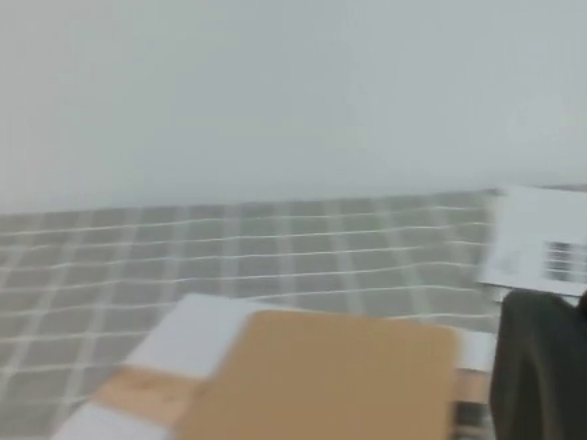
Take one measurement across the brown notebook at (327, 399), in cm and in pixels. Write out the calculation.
Actual size ≈ 14.7 cm
Opposite edges: (197, 399), (451, 399)
Size in the image = 451 - 197 = 254 px
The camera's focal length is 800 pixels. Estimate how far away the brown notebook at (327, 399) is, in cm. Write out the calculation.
Distance = focal length · actual size / size in the image = 800 · 14.7 / 254 = 46.3 cm
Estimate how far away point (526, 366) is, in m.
0.100
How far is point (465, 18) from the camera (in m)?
0.730
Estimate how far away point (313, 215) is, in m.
0.759
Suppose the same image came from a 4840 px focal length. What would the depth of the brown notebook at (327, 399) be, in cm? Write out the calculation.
Distance = focal length · actual size / size in the image = 4840 · 14.7 / 254 = 280.1 cm
